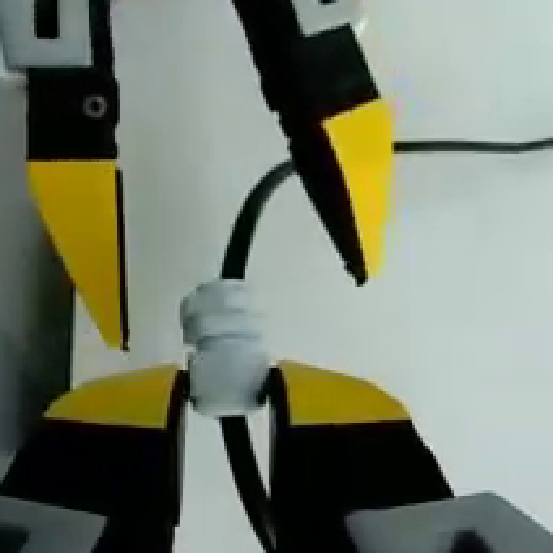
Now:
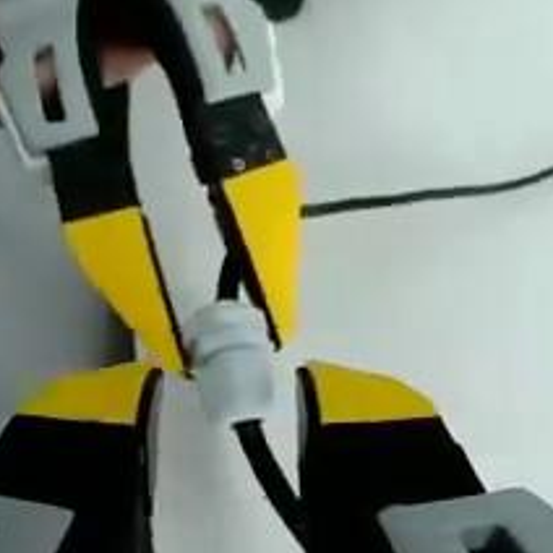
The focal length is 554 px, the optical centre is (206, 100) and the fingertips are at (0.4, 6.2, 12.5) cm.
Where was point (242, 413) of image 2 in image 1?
[231, 406]
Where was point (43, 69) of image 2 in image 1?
out of view
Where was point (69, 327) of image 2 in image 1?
[2, 226]
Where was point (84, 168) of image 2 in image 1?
[65, 100]
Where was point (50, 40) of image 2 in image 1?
out of view
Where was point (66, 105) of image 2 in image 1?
[62, 21]
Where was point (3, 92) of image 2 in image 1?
out of view
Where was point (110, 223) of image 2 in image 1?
[80, 171]
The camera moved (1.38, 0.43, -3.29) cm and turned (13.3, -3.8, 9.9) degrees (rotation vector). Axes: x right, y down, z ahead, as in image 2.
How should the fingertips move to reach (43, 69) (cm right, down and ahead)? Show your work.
In image 1: out of view, so can't triangulate
Depth by eye ≈ 15.8 cm
Right of the camera ≈ -4.8 cm
Down from the camera ≈ -0.9 cm
Offset = (right, down, depth) - fingertips = (-4.8, -0.9, 15.8) - (0.4, 6.2, 12.5) = (-5.2, -7.1, 3.3) cm
If I closed now, would that point be between the fingertips? no
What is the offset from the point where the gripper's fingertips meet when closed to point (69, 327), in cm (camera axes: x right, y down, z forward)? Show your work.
In image 1: (2, 226)
Lens distortion: too large to triangulate
Depth by eye ≈ 31.0 cm
Right of the camera ≈ -8.4 cm
Down from the camera ≈ 13.8 cm
Offset = (right, down, depth) - fingertips = (-8.4, 13.8, 31.0) - (0.4, 6.2, 12.5) = (-8.8, 7.6, 18.5) cm
If I closed now, would that point be between the fingertips? no
